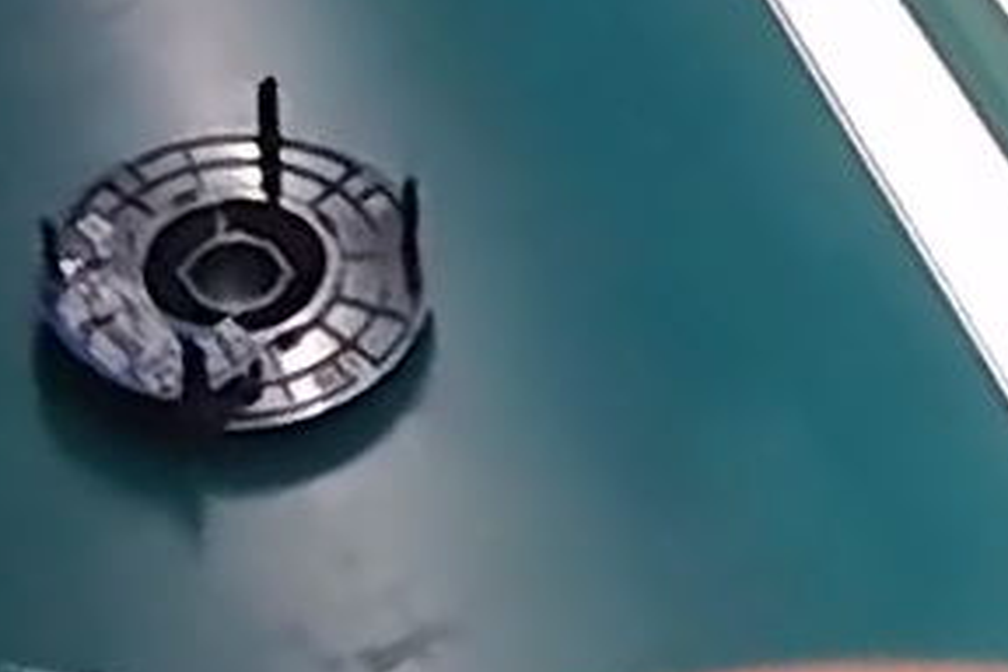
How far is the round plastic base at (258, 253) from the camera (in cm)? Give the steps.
Edges: (40, 253), (423, 253)
Physical size ~ 10.4 cm
Size in pixels = 423 - 40 = 383 px
Focal length ~ 1980 px
Distance = focal length * physical size / size in pixels = 1980 * 10.4 / 383 = 53.8 cm
